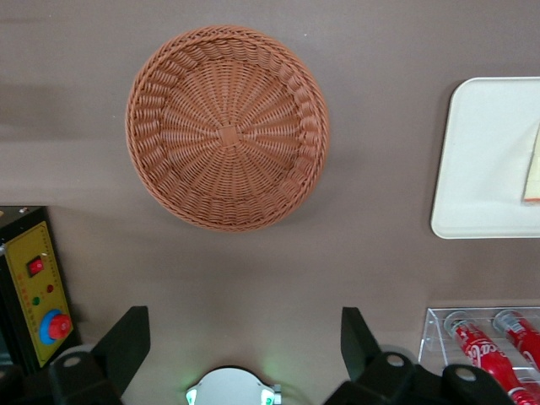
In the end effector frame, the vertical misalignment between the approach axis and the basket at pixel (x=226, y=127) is 4.5 inches up.
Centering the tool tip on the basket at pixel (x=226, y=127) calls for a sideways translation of 2.2 inches to the left.
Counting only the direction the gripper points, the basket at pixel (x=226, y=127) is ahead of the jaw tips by 14.3 inches.
